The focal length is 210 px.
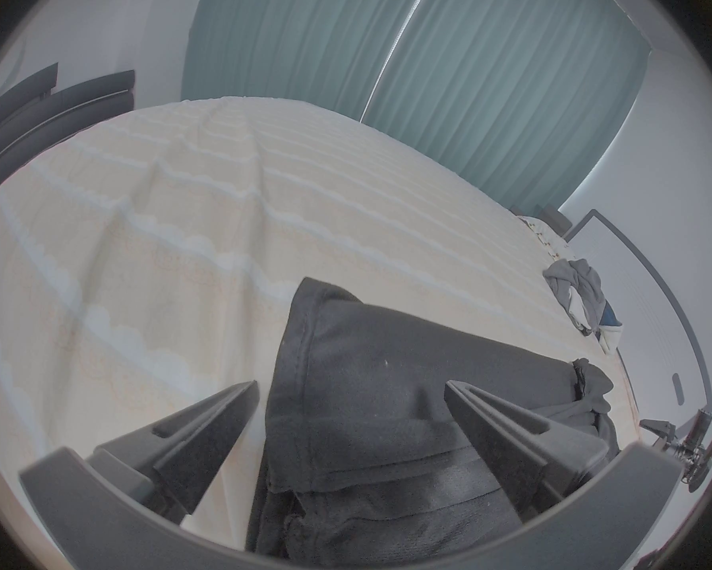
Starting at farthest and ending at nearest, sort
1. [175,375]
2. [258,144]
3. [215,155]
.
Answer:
[258,144] → [215,155] → [175,375]

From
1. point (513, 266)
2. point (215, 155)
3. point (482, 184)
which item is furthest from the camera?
point (482, 184)

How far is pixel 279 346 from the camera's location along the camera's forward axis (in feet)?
0.33

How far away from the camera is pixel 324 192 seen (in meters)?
0.23

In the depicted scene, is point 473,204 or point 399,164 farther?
point 473,204

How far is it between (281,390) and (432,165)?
3.311 ft

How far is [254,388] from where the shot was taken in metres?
0.08

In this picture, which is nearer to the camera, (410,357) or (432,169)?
(410,357)

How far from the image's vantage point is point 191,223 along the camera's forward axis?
123 mm

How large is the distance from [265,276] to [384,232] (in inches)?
5.64

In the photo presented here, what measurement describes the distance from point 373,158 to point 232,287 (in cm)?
44.9

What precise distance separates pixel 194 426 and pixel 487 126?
1.74 metres

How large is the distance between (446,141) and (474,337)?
1.53 metres

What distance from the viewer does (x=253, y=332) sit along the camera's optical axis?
0.327ft

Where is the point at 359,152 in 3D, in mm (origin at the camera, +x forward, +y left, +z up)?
(424, -9, 302)

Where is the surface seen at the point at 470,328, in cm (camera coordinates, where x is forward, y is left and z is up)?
(18.1, -10.9, -4.1)

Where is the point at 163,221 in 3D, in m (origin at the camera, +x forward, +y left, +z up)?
(0.112, 0.141, 0.047)

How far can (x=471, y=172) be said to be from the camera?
4.187 ft

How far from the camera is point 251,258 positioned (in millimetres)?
126

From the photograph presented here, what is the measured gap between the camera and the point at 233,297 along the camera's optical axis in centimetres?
10.6

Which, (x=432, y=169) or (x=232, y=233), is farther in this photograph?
(x=432, y=169)

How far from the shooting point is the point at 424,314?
167mm
